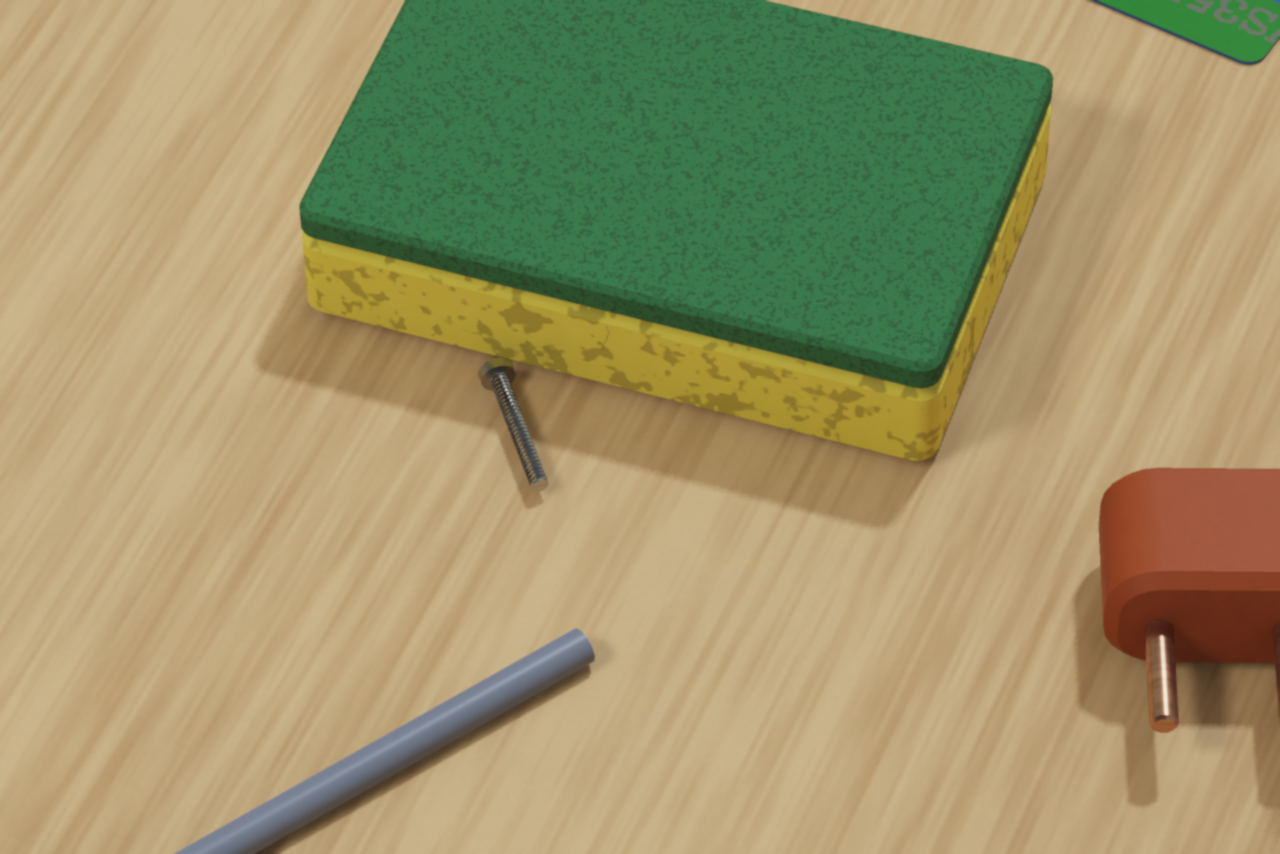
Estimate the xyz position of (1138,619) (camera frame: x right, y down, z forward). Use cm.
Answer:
(7.4, 2.9, 73.7)

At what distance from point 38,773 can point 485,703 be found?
0.067 meters

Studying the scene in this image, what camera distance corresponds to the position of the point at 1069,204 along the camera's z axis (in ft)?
2.649

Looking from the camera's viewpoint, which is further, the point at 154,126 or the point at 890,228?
the point at 154,126

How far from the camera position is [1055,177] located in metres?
0.811

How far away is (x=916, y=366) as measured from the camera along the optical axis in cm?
75.4

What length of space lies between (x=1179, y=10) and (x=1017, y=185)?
6.7 cm

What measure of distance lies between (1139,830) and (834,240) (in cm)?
10.7

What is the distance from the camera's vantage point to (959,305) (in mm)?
762

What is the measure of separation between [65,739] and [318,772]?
40 mm

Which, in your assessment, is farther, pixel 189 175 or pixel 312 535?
pixel 189 175

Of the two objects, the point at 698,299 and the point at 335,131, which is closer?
the point at 698,299

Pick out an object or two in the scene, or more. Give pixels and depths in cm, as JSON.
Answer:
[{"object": "sponge", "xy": [687, 203], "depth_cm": 77.5}]

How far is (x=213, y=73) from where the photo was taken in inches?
32.63

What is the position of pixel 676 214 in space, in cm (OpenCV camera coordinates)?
(0.6, -3.3, 77.4)

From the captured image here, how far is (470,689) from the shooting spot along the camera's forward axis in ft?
2.424

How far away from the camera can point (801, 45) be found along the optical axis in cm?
79.7

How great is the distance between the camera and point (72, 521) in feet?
2.518
